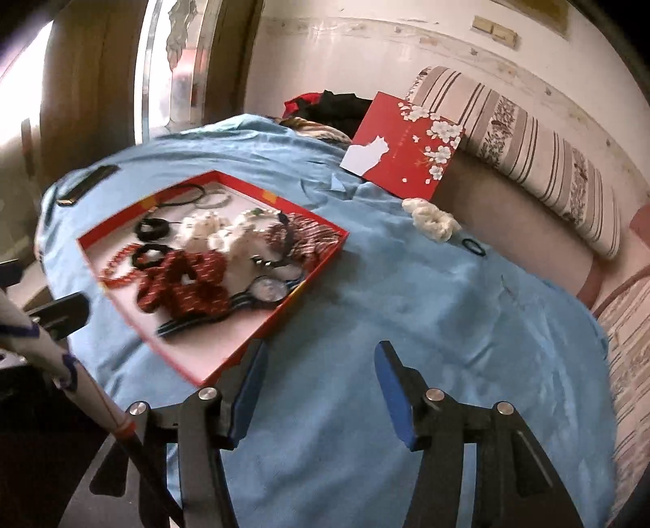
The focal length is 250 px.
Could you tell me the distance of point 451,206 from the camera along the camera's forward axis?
0.567m

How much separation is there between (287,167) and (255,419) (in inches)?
19.20

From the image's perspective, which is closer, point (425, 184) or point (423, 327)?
point (423, 327)

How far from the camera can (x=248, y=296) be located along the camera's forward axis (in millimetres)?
234

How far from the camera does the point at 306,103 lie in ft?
2.652

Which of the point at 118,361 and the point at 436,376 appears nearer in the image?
the point at 118,361

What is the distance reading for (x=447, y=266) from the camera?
0.374m

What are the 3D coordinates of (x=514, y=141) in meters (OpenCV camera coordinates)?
(0.483, -0.347, 0.407)

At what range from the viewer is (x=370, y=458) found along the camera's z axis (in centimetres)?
15.9

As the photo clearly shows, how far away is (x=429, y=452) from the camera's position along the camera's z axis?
1.97 inches

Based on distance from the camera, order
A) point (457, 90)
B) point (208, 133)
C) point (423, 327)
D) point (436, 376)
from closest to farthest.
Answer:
point (436, 376) → point (423, 327) → point (457, 90) → point (208, 133)

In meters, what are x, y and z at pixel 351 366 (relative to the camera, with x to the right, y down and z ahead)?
(0.028, 0.079, 0.221)

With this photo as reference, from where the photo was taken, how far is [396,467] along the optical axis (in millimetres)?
155

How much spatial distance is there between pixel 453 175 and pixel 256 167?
48.2cm

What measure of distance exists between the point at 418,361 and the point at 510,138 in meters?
0.598

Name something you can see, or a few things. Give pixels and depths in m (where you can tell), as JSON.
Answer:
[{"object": "white scrunchie", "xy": [433, 219], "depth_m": 0.442}, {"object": "watch", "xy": [268, 291], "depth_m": 0.243}, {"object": "small black hair tie", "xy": [473, 247]}, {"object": "red box lid", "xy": [402, 150], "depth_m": 0.501}, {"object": "red shallow box", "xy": [240, 347]}]

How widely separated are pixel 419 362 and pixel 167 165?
1.885ft

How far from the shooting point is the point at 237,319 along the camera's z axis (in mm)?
222
